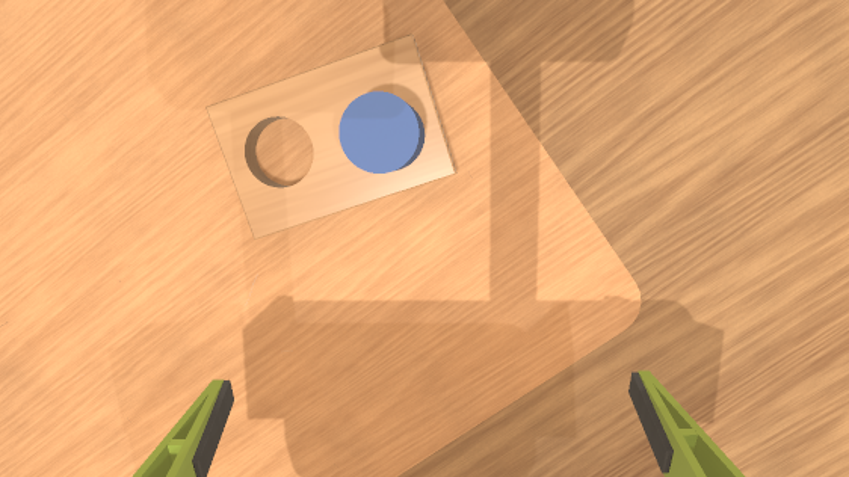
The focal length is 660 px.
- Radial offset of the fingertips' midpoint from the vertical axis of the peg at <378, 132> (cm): 6.9
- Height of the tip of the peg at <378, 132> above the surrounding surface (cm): 2.6
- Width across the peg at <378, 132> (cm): 2.3
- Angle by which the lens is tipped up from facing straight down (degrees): 8
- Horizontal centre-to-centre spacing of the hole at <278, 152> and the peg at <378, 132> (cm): 3.7
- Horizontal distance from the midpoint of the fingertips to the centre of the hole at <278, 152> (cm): 8.1
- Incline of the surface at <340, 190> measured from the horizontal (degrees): 0
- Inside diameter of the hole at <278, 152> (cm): 2.3
